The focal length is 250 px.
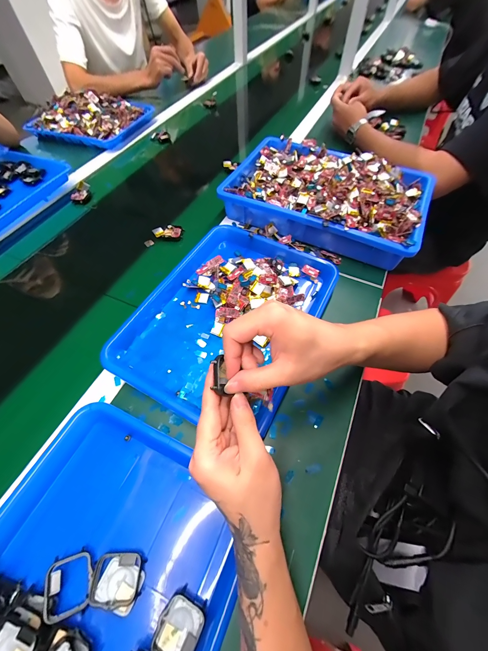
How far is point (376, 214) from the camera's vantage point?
0.43 meters

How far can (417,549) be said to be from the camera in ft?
1.03

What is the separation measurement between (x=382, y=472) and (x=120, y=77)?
1.28 m

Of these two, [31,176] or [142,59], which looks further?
[142,59]

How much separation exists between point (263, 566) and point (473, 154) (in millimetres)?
719

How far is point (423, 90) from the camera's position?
724 millimetres

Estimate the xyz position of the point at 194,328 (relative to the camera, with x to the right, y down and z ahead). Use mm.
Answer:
(-77, 5, 393)

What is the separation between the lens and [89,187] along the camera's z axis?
589 millimetres

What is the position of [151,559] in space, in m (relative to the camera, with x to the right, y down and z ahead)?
(-0.094, 0.238, 0.258)

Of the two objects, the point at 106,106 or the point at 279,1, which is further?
the point at 279,1

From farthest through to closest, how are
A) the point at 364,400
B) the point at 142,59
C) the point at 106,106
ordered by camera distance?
1. the point at 142,59
2. the point at 106,106
3. the point at 364,400

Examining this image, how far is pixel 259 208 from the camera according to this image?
468 mm

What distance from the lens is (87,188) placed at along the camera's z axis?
0.58 metres

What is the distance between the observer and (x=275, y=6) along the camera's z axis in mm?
1525

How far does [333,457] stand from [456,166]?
57.8cm

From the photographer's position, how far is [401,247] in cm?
39.8

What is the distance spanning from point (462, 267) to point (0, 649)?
1.20 meters

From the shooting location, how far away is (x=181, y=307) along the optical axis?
0.42 meters

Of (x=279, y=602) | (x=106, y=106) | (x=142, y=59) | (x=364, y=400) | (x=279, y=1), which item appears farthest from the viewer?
(x=279, y=1)

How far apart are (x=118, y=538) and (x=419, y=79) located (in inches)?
45.74

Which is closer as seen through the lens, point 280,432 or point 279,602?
point 279,602

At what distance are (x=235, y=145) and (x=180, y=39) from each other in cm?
40.6

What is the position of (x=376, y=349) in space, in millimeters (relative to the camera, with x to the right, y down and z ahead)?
(134, 24, 255)
